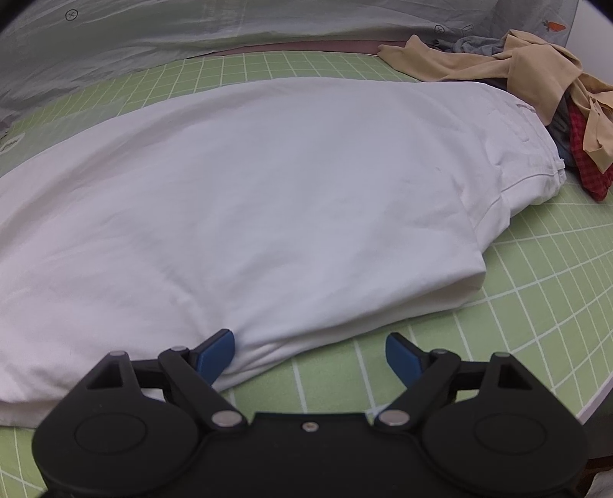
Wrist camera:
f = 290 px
- the spot at pixel (186, 192) depth from viewpoint: 0.192 m.
- the spot at pixel (117, 371) / the spot at pixel (547, 356) distance: 0.273 m.
- camera depth of the spot at pixel (454, 416): 0.052 m.
